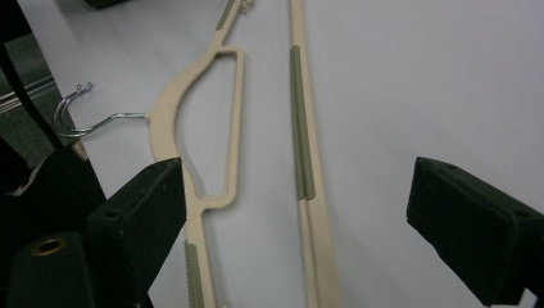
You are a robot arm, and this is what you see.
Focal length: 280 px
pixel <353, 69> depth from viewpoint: 251mm.
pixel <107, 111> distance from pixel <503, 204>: 260mm.
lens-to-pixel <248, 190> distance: 194mm.
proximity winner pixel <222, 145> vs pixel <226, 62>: Pixel <222, 145>.
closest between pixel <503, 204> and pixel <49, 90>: Pixel <503, 204>.
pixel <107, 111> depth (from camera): 233mm.
